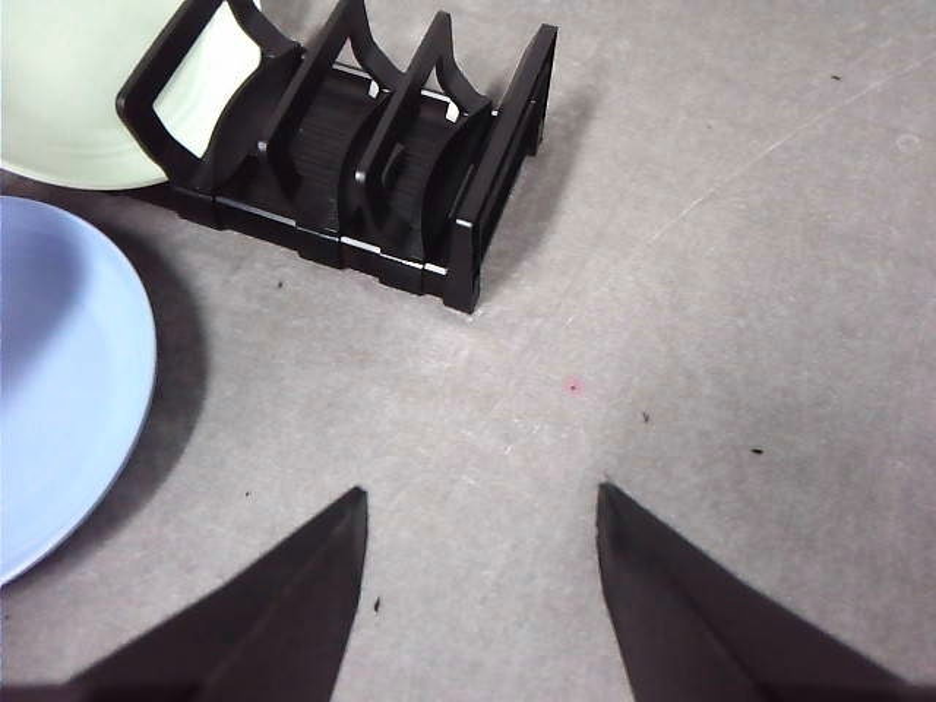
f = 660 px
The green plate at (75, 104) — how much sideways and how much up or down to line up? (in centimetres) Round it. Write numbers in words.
left twenty centimetres / up seven centimetres
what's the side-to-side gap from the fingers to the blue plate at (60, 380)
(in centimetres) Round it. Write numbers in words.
left twenty centimetres
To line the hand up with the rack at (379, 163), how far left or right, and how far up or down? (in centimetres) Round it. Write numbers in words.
left four centimetres / up four centimetres
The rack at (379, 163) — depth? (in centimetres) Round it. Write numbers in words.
twenty-eight centimetres
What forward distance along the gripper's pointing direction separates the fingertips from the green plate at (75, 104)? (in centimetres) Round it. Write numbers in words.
twenty-four centimetres
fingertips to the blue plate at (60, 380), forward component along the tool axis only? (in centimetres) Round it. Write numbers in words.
nineteen centimetres
